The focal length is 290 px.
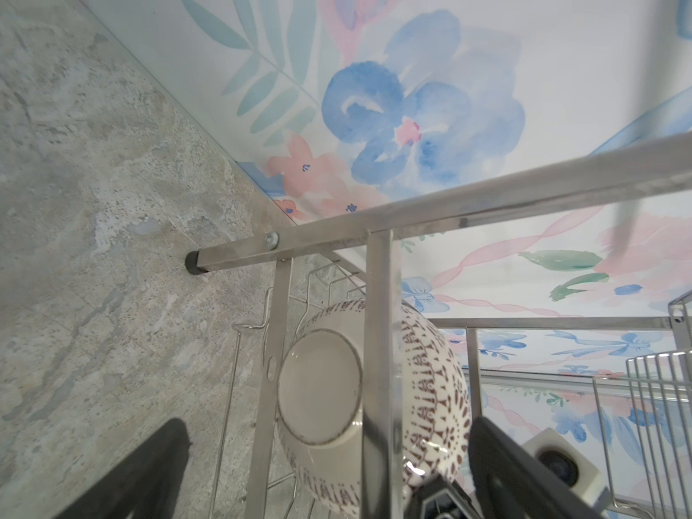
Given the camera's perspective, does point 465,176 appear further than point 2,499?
Yes

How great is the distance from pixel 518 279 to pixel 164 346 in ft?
1.366

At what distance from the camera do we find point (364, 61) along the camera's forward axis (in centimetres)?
19.1

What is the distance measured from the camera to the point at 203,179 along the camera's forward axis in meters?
0.217

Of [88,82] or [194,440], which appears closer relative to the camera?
[88,82]

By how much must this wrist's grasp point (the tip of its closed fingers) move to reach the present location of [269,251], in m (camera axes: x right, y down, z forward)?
(-0.037, -0.057, 0.070)

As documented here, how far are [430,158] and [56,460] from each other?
0.295m

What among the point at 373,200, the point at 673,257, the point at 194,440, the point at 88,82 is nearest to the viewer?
the point at 88,82

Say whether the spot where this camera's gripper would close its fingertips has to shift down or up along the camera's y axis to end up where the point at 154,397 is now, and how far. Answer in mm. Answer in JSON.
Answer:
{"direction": "down", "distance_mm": 26}

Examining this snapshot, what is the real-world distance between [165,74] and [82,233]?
0.123 m

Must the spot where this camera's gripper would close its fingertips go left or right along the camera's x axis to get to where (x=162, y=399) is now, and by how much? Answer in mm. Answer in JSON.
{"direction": "left", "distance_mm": 109}

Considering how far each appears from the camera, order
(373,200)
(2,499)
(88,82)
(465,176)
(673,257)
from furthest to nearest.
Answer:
(673,257) > (373,200) > (465,176) > (88,82) > (2,499)

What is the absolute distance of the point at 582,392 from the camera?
0.752m

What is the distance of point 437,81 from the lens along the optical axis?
198mm

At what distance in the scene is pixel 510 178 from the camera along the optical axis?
112 millimetres

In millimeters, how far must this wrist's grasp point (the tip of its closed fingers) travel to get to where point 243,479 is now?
184

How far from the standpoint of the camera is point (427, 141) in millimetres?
237

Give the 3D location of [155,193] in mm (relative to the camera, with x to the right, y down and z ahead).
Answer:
(-125, -40, 183)

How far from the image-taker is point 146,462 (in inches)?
2.73

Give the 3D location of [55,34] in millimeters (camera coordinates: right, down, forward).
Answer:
(-152, -110, 145)

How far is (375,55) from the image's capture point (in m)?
0.187

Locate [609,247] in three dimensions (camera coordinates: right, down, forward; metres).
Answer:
(0.280, -0.011, 0.328)

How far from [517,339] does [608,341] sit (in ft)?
0.459

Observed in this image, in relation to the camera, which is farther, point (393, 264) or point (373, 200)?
point (373, 200)

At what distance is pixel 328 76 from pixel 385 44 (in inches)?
1.62

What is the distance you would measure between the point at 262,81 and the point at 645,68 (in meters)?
0.235

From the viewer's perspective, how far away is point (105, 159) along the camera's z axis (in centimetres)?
16.0
